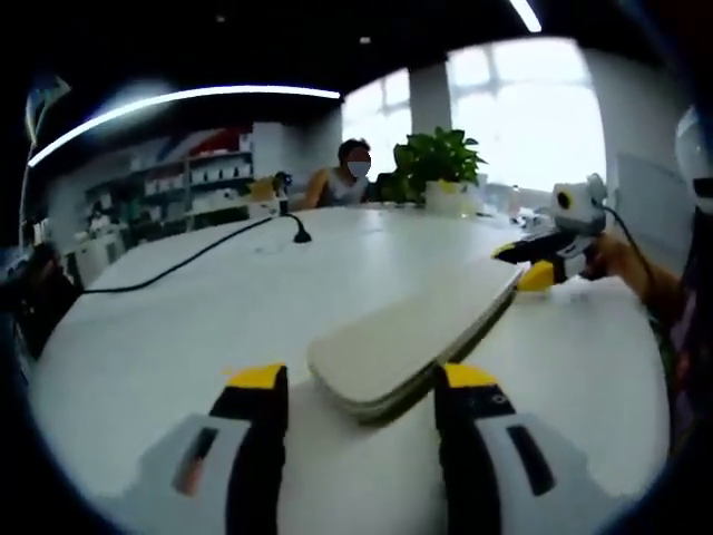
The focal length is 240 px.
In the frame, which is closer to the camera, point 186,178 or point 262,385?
point 262,385

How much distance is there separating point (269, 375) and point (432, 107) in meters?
3.151

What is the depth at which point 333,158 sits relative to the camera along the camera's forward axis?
422.1 centimetres

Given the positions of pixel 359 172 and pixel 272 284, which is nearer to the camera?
pixel 272 284

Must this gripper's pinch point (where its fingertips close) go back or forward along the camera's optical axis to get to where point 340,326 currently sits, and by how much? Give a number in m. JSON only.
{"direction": "forward", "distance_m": 0.060}

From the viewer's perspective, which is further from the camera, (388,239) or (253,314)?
(388,239)

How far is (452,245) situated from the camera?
41.2 cm

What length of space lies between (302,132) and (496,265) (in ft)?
18.326

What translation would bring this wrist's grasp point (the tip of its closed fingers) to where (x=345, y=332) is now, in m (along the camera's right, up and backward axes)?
(-0.007, 0.011, -0.006)

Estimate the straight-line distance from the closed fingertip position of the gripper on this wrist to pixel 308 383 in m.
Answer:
0.037

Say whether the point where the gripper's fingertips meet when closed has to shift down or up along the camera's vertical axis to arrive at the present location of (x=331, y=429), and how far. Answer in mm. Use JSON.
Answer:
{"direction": "down", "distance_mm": 31}

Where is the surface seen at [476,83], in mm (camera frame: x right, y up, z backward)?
(1275, 2046, -1784)

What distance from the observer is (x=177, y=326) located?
166 mm

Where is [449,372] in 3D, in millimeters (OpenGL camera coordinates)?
(41, -51, -96)

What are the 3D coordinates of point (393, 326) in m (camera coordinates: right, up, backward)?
(0.019, -0.037, -0.137)

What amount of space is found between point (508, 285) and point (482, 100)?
8.873 feet

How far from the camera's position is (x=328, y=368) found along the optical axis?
10.3 cm

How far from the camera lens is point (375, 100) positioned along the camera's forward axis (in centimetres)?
303.7

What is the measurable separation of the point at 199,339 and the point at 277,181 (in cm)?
295.0

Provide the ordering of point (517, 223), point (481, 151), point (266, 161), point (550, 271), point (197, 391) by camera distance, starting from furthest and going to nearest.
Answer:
point (266, 161) > point (481, 151) > point (517, 223) > point (550, 271) > point (197, 391)

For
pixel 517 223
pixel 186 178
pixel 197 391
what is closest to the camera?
pixel 197 391

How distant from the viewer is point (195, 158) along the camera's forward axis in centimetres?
329.5

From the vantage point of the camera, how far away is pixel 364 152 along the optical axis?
57.16 inches

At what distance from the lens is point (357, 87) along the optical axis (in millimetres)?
3245

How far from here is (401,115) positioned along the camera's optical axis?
275.8cm

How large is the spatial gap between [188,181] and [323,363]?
16.220ft

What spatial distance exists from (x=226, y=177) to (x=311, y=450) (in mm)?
4954
